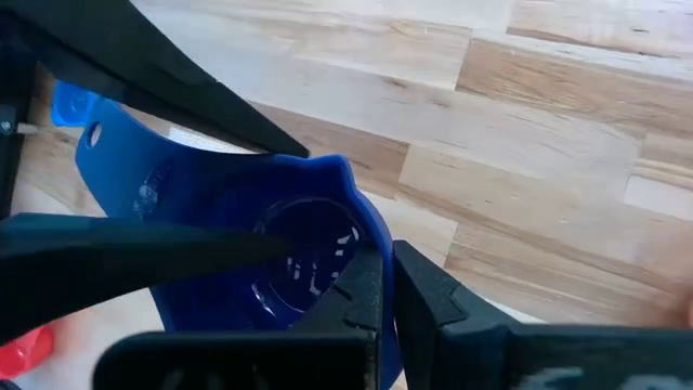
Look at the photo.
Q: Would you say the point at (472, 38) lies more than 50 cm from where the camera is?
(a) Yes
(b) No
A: (b)
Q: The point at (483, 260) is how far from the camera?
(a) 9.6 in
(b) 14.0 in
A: (a)
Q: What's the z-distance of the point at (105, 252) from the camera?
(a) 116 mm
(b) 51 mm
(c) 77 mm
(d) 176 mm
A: (c)
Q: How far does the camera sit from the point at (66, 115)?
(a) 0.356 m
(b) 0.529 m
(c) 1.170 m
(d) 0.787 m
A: (a)
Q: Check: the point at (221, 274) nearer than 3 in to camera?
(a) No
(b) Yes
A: (a)
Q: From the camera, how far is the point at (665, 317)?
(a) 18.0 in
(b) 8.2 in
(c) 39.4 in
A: (b)
